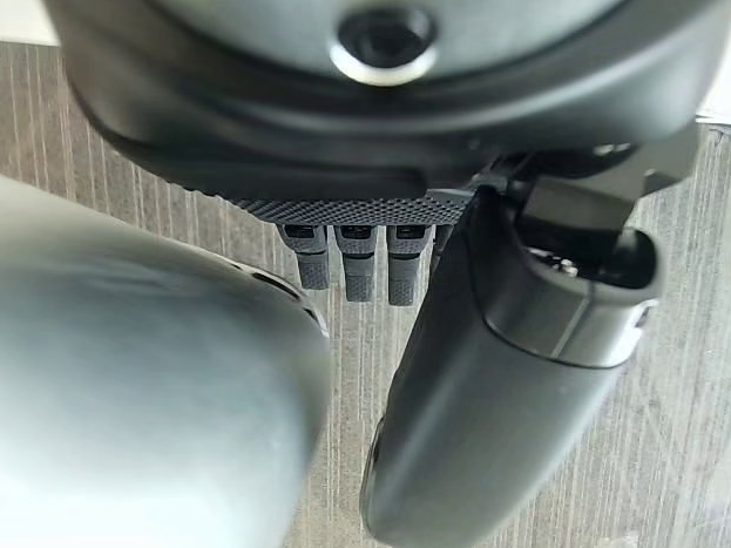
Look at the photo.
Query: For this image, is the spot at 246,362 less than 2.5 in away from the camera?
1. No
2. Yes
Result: 1. No
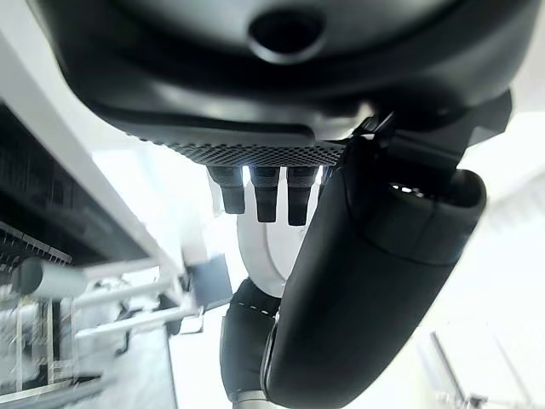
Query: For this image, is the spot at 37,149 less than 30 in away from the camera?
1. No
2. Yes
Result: 2. Yes
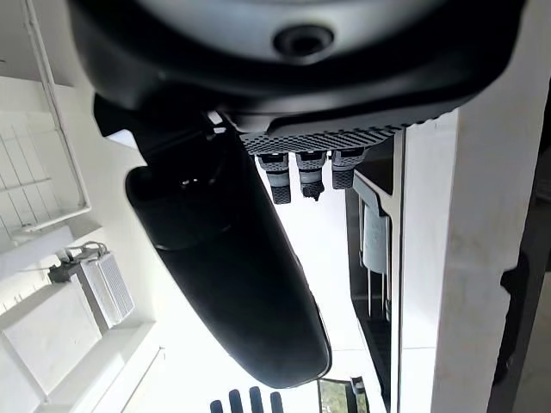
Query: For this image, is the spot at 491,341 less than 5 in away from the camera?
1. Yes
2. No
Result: 2. No
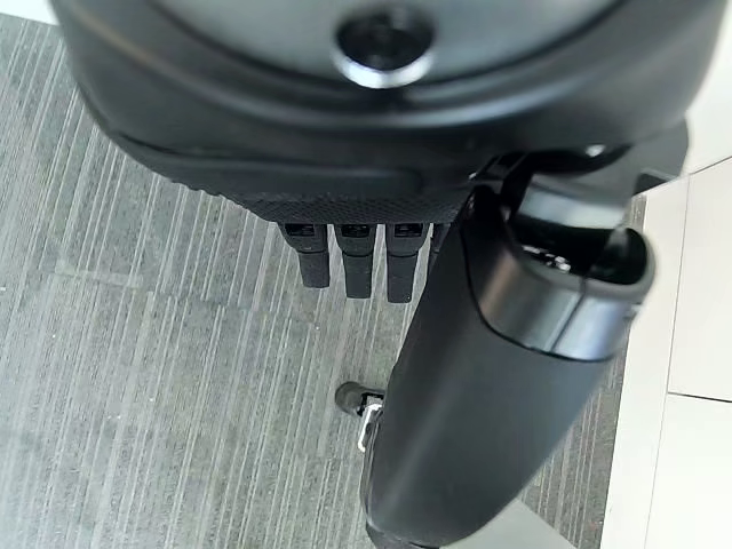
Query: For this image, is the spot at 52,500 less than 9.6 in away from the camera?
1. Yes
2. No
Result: 2. No
